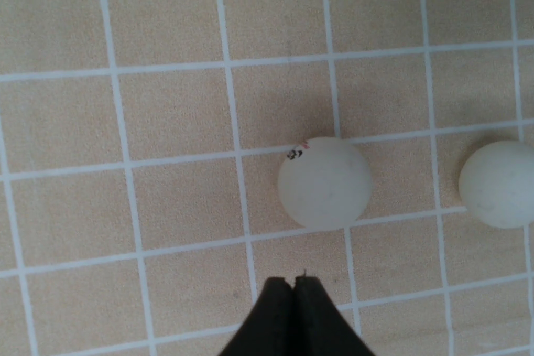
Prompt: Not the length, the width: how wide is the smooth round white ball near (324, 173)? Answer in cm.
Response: About 3.8 cm.

